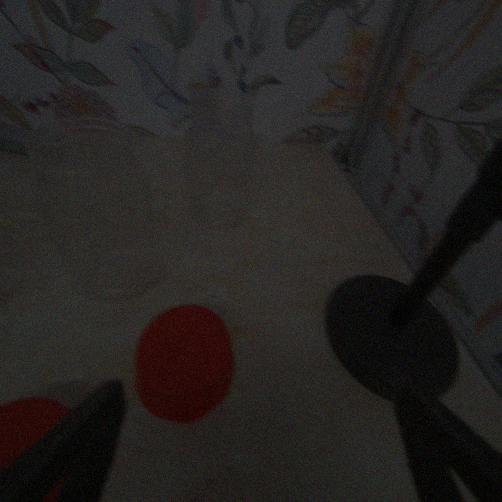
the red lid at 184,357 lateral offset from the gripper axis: 5 cm left
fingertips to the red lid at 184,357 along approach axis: 8 cm
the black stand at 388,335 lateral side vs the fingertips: Right
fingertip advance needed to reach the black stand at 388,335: 12 cm
